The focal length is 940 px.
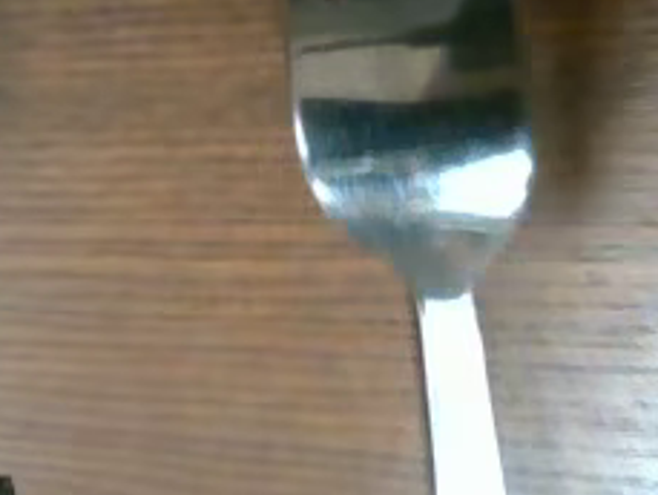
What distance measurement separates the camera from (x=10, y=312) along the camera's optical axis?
145 mm

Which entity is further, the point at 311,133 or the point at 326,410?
the point at 326,410

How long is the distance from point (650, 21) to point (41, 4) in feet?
0.26

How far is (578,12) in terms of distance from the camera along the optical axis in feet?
0.37

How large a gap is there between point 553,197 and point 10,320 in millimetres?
84

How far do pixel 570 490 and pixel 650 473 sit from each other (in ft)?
0.04

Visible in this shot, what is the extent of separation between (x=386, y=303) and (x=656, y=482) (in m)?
0.05

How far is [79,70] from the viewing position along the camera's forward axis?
126mm

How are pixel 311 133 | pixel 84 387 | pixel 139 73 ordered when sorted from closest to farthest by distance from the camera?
pixel 311 133 → pixel 139 73 → pixel 84 387

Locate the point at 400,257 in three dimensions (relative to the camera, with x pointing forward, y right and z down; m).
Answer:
(0.111, 0.009, 0.001)

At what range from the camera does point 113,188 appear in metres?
0.13

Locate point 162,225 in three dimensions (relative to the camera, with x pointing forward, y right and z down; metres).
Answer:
(0.134, -0.024, -0.003)

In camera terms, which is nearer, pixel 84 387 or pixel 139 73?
pixel 139 73

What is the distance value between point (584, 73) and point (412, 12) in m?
0.03

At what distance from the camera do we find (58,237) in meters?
0.14

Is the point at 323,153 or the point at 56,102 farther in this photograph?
the point at 56,102

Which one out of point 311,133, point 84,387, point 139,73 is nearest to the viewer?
point 311,133

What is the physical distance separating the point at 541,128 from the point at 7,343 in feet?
0.29

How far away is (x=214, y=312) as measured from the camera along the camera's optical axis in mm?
139

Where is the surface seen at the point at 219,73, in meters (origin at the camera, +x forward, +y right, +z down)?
(0.123, -0.014, -0.023)

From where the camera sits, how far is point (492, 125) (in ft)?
0.33

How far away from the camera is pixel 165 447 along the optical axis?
15.0cm

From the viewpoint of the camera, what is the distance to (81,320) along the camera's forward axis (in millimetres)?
143
